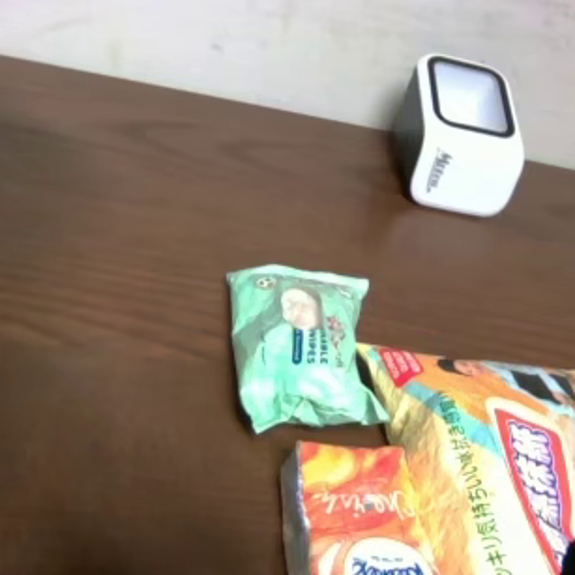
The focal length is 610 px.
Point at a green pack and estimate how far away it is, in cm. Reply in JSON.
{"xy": [296, 308], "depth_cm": 31.7}
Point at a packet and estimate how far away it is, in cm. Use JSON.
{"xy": [484, 418], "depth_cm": 26.3}
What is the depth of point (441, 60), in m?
0.509
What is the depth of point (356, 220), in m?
0.463
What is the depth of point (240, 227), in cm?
41.9
